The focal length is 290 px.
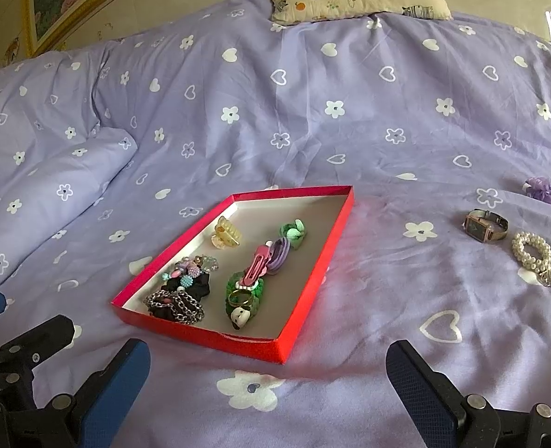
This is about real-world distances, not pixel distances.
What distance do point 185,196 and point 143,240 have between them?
0.146 meters

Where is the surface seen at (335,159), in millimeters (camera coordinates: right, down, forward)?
(111, -119, 510)

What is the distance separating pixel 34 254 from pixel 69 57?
746mm

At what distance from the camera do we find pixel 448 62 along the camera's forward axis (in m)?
0.441

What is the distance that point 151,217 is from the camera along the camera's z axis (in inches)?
18.79

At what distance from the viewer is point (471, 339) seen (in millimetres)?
162

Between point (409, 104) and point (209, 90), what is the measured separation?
1.461ft

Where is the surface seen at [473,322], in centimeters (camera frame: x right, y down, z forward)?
(15.8, 7.2, 17.6)

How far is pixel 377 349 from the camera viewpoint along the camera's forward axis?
17.8cm

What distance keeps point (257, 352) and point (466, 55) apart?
643mm

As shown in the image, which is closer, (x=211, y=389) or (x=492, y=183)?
(x=211, y=389)

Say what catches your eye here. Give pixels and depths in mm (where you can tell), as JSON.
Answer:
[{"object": "wristwatch", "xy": [485, 225], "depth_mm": 258}, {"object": "shallow red tray", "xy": [306, 297], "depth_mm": 223}, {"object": "small purple scrunchie", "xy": [545, 190]}, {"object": "pearl bracelet", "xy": [536, 256]}]

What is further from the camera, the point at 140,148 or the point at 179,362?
the point at 140,148

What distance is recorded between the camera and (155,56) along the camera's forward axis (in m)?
0.647

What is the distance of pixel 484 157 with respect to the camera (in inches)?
16.63

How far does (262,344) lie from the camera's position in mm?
178

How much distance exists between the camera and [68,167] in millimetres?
572

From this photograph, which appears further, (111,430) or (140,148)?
(140,148)
